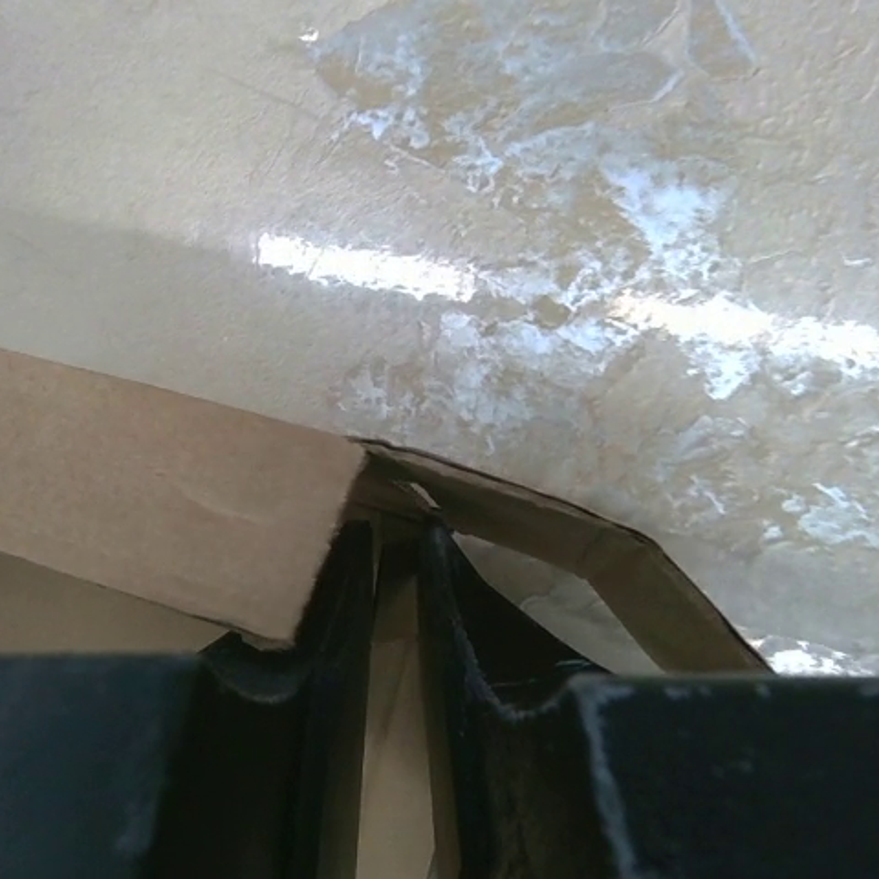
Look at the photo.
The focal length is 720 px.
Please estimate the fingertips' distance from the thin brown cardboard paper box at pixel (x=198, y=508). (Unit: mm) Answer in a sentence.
The Euclidean distance from the gripper fingertips to the thin brown cardboard paper box at pixel (x=198, y=508) is 72mm.
